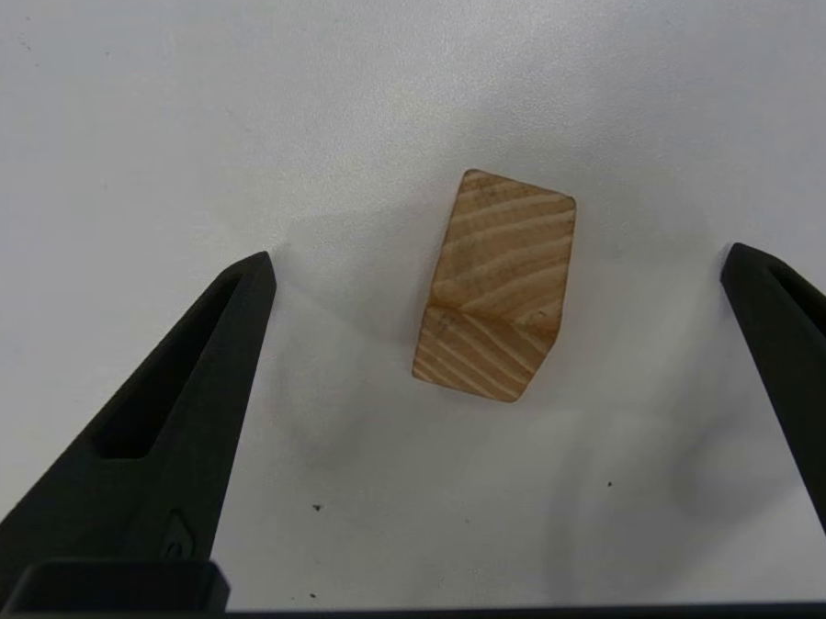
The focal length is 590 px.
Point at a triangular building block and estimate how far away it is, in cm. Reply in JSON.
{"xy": [500, 285], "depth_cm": 10.9}
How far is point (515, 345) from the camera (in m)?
0.11
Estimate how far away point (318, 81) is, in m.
0.12
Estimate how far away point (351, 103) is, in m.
0.12
